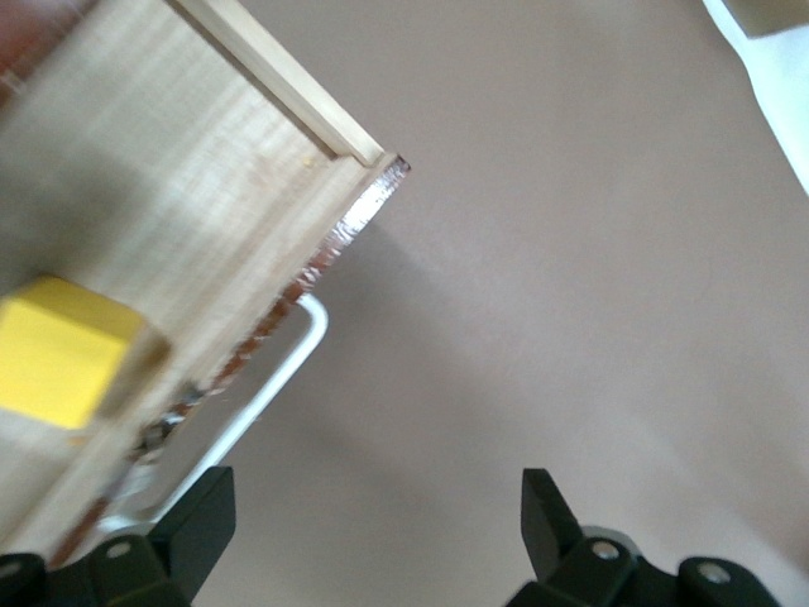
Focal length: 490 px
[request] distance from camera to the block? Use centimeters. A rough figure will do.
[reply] Its depth is about 22 cm.
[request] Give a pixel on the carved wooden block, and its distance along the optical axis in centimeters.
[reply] I don't see any carved wooden block in this image.
